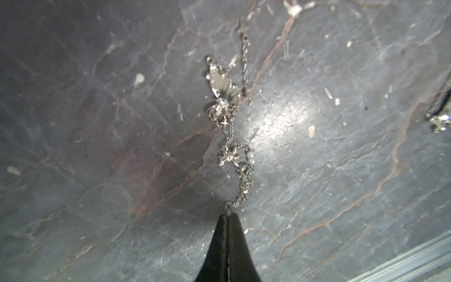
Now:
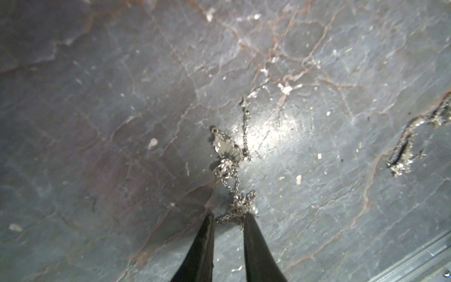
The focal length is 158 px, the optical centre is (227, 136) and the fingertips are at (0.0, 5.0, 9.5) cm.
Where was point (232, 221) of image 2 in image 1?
[234, 178]
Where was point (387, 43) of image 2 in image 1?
out of view
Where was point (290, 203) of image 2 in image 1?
[301, 160]
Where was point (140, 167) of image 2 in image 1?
[129, 109]
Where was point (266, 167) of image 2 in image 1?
[271, 113]
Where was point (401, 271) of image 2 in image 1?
[436, 250]
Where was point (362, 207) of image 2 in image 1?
[390, 170]
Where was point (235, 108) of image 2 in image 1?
[231, 35]
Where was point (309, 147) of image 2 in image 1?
[324, 89]
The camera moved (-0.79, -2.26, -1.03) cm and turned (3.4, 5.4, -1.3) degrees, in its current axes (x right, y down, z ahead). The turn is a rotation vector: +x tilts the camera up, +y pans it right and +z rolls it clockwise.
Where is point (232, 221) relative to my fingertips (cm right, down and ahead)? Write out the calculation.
In image 1: (234, 178)
Lens distortion: small
With the camera's turn undone = (234, 178) rotated by (-3.4, -5.4, 1.3) degrees = (218, 188)
Parallax in y = 188 − 221 = -33 px
Pixels from centre = 188 − 136 = 52 px
Depth = (focal length × move down − pixels from centre × move ahead) / parallax = (158 × (-2.26) − 52 × (-1.03)) / (-33) = (-357.08 − (-53.56)) / (-33) = -303.52 / (-33) = 9.2 cm
Right of the camera ≈ 0.3 cm
Down from the camera ≈ 4.6 cm
From the fingertips = (right, down, depth) − fingertips = (0.3, 4.6, 9.2) − (0.0, 5.0, 9.5) = (0.3, -0.4, -0.3) cm
Is that point where the fingertips would close? yes
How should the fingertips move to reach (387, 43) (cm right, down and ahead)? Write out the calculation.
In image 1: out of view, so can't triangulate
Depth by eye ≈ 8.8 cm
Right of the camera ≈ 9.0 cm
Down from the camera ≈ -4.9 cm
From the fingertips = (right, down, depth) − fingertips = (9.0, -4.9, 8.8) − (0.0, 5.0, 9.5) = (9.0, -9.9, -0.7) cm
Is that point where the fingertips would close? no
